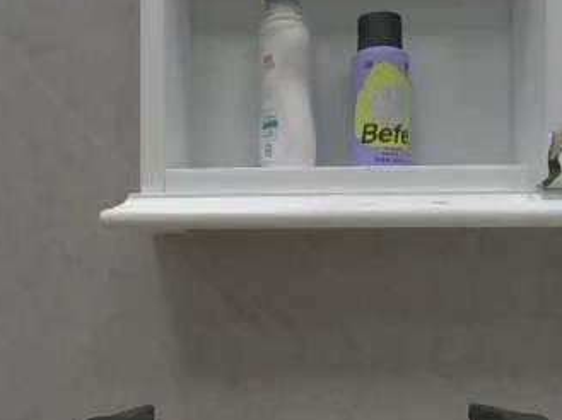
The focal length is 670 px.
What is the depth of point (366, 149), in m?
0.502
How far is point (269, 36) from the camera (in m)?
0.512
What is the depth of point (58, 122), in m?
0.592
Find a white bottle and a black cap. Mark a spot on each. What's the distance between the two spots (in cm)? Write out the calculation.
White bottle: pixel (287, 134), depth ≈ 50.9 cm
Black cap: pixel (380, 28), depth ≈ 50.1 cm
Difference across the image ≈ 10.4 cm
Depth difference = 50.9 - 50.1 = 0.8 cm
Straight-line distance = √(difference across the image² + depth difference²) = √(10.4² + 0.8²) = 10.4 cm
